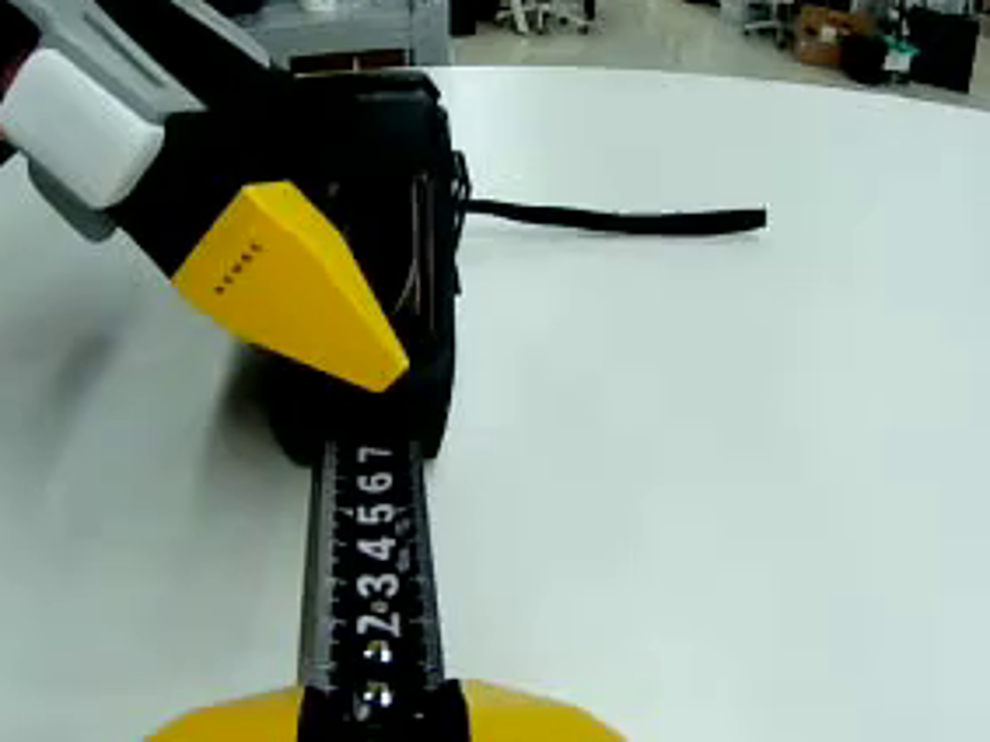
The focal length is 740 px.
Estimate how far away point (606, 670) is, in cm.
13.6
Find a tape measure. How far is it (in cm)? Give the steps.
Pixel: (369, 586)
Edges: (305, 600), (431, 595)
Size in the image = √((431 - 305)² + (600 - 595)²) = 126 px
Real size ≈ 2.5 cm
Depth = focal length · real size / size in the image = 740 · 2.5 / 126 = 14.7 cm
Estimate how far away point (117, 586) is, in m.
0.157
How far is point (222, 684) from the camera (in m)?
0.137
